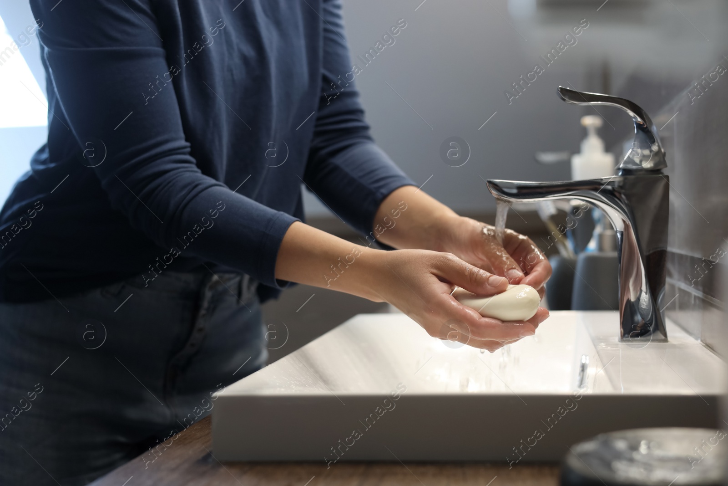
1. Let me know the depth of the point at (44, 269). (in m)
Roughly 0.659 m
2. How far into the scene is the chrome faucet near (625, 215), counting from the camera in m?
Roughly 0.572 m
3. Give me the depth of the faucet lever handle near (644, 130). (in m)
Roughly 0.576 m
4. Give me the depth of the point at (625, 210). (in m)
Roughly 0.570 m
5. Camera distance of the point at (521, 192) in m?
Roughly 0.556 m
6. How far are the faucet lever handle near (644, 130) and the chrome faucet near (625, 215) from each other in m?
Roughly 0.062 m
